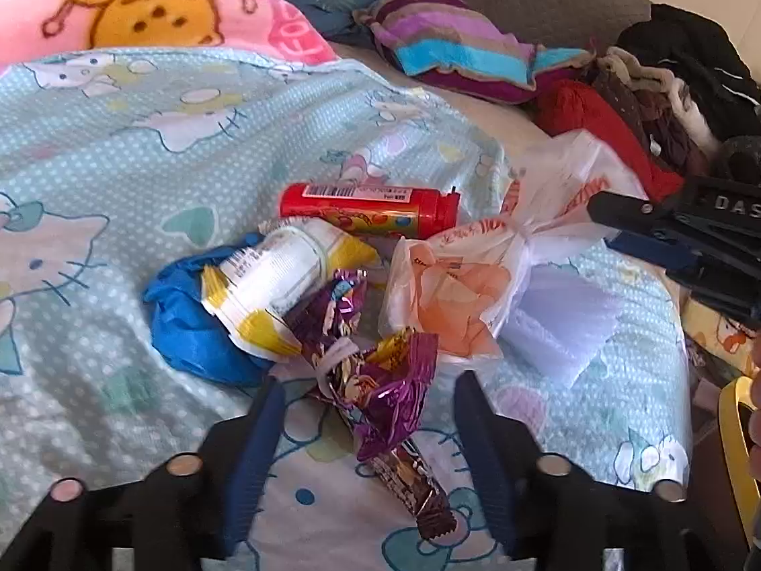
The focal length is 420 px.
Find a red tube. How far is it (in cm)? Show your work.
Pixel: (368, 207)
Endpoints: (279, 204), (457, 216)
Apparent span = √((457 − 279)² + (216 − 204)²) = 178 px
Real span ≈ 9.3 cm
Distance from the camera = focal length × real span / apparent span = 420 × 9.3 / 178 = 21.9 cm
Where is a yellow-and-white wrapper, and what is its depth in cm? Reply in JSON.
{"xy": [273, 281], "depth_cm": 13.8}
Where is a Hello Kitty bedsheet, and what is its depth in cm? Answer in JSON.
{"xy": [28, 210], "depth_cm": 15.7}
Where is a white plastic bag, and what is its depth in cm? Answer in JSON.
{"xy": [452, 291], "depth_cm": 16.5}
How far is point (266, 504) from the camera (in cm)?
12.0
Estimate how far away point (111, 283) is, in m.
0.155
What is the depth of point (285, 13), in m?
0.420
